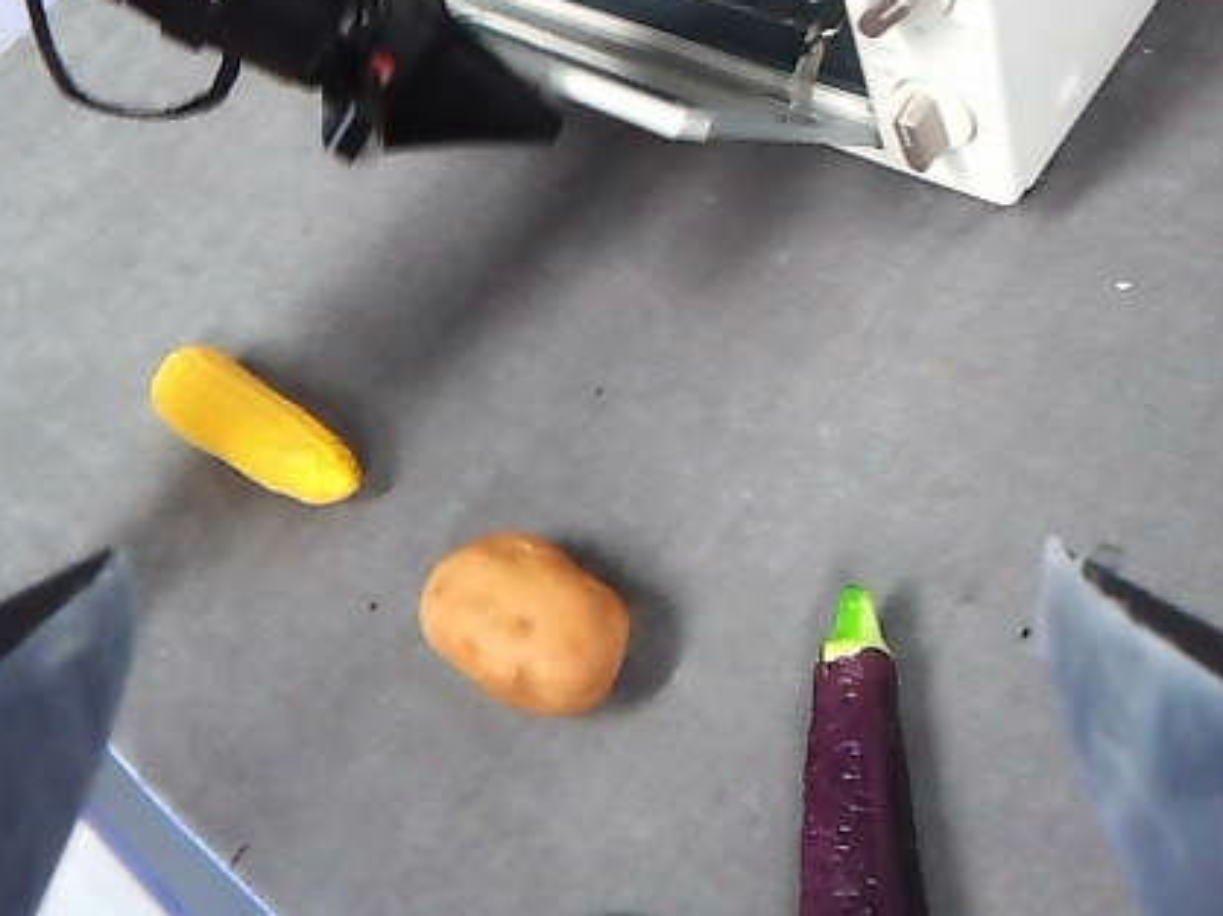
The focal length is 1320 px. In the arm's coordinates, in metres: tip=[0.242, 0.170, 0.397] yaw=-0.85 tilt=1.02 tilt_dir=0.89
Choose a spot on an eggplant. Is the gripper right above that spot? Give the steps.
Eggplant: pixel (867, 844)
Where the gripper would land: below the picture
Gap right in the picture ~ -0.003 m
Gap up in the picture ~ 0.064 m
Picture right, in the arm's axes = (cos(yaw), sin(yaw)) = (cos(-0.85), sin(-0.85)) = (0.660, -0.751)
Picture up, in the arm's axes = (-sin(yaw), cos(yaw)) = (0.751, 0.660)
Move = gap right * picture right + gap up * picture up = -0.003 * (0.660, -0.751) + 0.064 * (0.751, 0.660) = (0.046, 0.044) m
Target = tip + move = (0.242, 0.170) + (0.046, 0.044) = (0.288, 0.214) m
Length of the move = sqrt(0.046**2 + 0.044**2) = 0.064 m
Lined up (within 0.02 m)? 0.064 >= 0.02, so no
